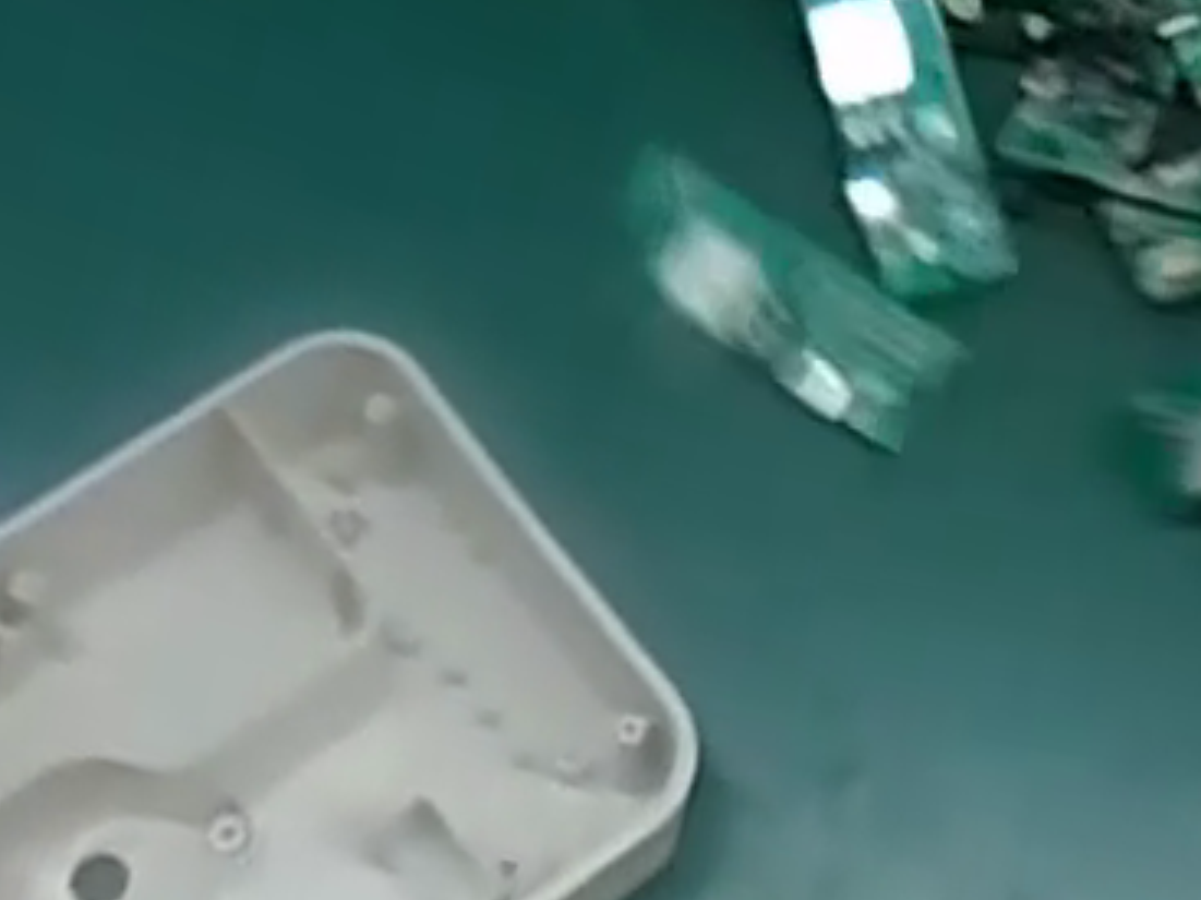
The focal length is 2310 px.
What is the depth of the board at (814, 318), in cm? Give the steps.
Edges: (628, 173), (940, 386)
True size ≈ 6.7 cm
Apparent size = √((940 - 628)² + (386 - 173)²) = 378 px
Depth = focal length · true size / apparent size = 2310 · 6.7 / 378 = 40.9 cm
